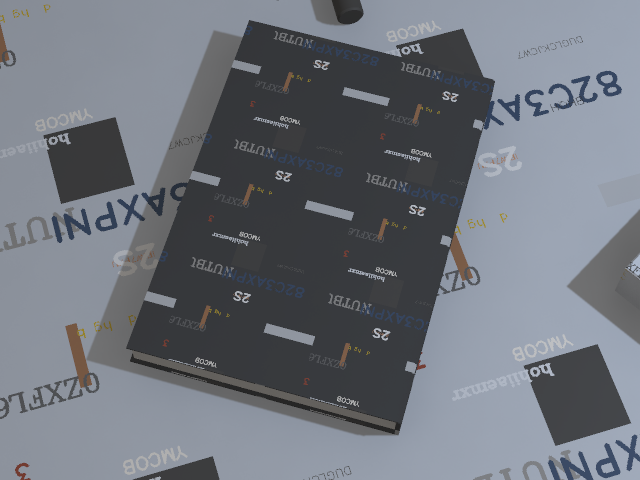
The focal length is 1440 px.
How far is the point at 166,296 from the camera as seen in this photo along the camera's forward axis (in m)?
0.689

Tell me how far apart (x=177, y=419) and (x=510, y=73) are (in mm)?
257

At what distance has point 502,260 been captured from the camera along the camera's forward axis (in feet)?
2.358

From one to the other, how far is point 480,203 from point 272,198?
107 millimetres

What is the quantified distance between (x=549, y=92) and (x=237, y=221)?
185 mm

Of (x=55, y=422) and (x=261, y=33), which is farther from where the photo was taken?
(x=261, y=33)

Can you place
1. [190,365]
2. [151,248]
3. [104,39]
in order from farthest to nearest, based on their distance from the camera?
[104,39] > [151,248] > [190,365]

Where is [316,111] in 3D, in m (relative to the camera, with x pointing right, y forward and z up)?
(-0.002, 0.737, 0.066)

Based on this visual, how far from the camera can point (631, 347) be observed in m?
0.698

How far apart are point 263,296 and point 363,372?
61 mm

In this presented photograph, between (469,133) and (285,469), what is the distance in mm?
195

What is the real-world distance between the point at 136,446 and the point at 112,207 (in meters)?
0.128

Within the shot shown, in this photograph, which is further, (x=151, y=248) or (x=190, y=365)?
(x=151, y=248)

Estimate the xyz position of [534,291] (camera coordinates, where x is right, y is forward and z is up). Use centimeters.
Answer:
(10.6, 71.1, -2.5)

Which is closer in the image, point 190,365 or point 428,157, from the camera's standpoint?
point 190,365

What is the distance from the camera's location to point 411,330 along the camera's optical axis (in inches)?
26.87

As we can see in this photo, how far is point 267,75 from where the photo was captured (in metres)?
0.746

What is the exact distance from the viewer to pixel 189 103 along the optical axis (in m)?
0.758

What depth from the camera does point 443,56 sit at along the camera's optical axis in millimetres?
773

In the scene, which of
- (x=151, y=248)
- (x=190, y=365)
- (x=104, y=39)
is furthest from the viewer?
(x=104, y=39)

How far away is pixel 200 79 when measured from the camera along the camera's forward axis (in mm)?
765

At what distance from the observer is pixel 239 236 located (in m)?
0.704

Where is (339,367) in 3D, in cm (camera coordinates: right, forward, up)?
(0.9, 67.4, -6.0)
